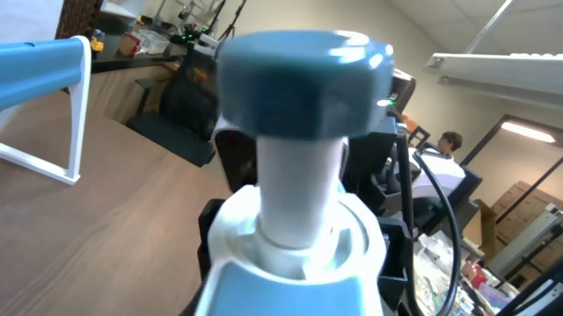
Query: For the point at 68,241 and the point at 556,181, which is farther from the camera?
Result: the point at 556,181
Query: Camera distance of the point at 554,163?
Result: 3482 mm
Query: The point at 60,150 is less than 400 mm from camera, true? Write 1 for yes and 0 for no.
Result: 0
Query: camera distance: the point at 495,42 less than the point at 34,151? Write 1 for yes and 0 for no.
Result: 0
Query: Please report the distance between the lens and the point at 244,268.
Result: 70 mm
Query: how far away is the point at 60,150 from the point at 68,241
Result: 263 mm
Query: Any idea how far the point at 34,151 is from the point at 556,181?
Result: 4755 mm
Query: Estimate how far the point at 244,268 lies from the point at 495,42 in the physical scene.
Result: 5164 mm
